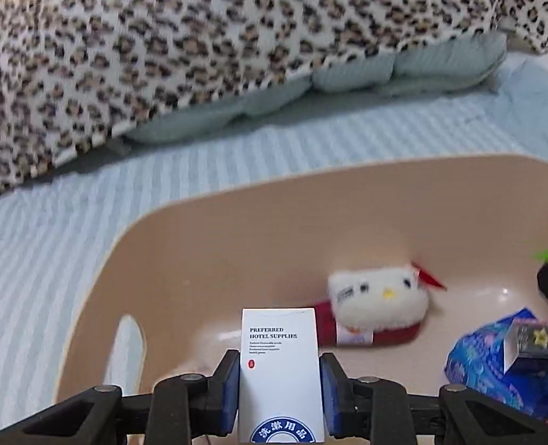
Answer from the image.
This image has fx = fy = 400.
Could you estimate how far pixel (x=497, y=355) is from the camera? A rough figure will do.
0.20 metres

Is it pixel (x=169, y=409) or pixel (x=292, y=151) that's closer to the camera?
pixel (x=169, y=409)

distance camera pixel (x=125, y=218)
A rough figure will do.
0.43 metres

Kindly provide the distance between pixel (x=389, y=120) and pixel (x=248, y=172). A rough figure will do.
0.22 metres

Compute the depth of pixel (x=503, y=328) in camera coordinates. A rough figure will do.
0.21 metres

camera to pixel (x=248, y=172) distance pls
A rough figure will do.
0.47 metres

